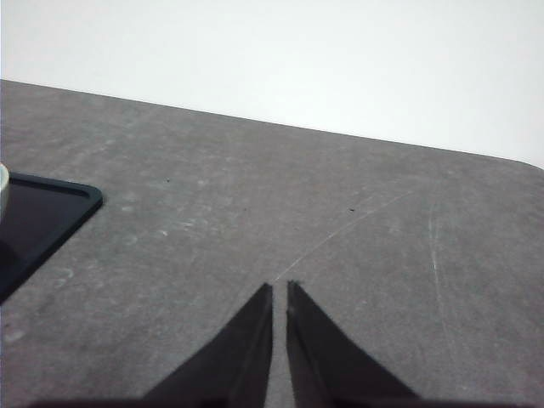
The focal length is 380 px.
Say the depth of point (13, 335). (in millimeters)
254 mm.
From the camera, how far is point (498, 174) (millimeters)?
656 mm.
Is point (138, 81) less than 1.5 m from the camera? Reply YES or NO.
YES.
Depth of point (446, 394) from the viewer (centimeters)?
26.2 cm.
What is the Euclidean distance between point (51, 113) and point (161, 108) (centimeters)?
17.6 cm.
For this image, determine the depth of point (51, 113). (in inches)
23.9 in.
